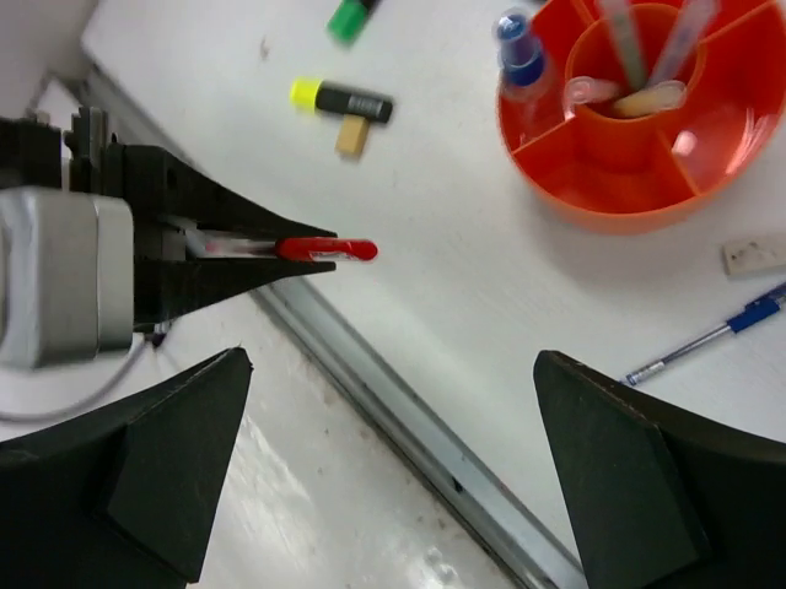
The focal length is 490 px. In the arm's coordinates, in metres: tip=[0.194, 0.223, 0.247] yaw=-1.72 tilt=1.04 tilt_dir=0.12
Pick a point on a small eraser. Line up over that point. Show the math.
Small eraser: at (353, 134)
Going straight down, the gripper lands at: (527, 355)
Offset right in the image ≈ -0.140 m
Offset up in the image ≈ 0.197 m
Image right, in the arm's axes = (cos(yaw), sin(yaw)) = (cos(-1.72), sin(-1.72)) = (-0.149, -0.989)
Image up, in the arm's axes = (-sin(yaw), cos(yaw)) = (0.989, -0.149)
Move = offset right · image right + offset up · image up = -0.140 · (-0.149, -0.989) + 0.197 · (0.989, -0.149) = (0.216, 0.109) m
Goal = tip + move = (0.194, 0.223) + (0.216, 0.109) = (0.410, 0.332) m
Distance to move = √(0.216² + 0.109²) = 0.242 m
Lined up before moving (within 0.02 m)? 0.242 ≥ 0.02, so no
